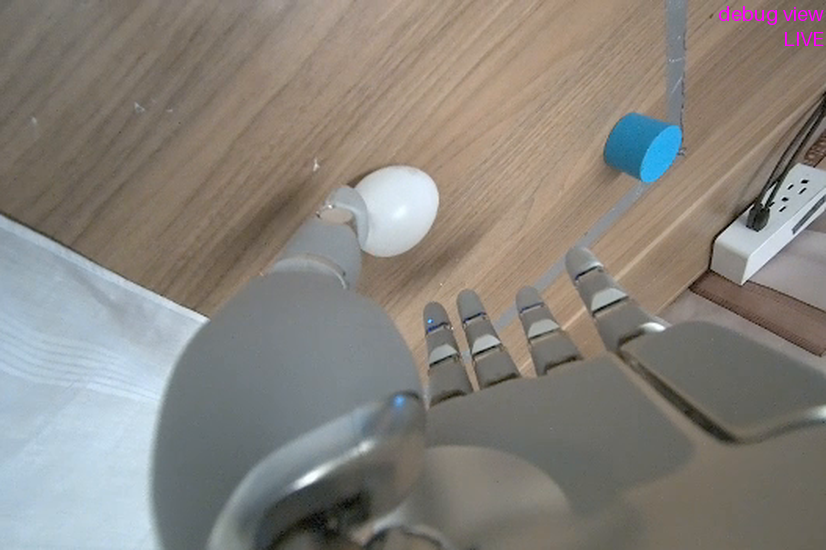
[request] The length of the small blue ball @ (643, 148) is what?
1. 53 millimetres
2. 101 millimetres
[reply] 1
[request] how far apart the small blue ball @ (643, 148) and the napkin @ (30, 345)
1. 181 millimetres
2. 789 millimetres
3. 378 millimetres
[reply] 3
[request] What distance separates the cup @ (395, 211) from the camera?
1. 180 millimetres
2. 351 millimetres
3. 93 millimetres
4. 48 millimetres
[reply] 1
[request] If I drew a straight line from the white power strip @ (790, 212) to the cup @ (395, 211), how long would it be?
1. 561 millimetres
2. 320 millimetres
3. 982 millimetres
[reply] 1
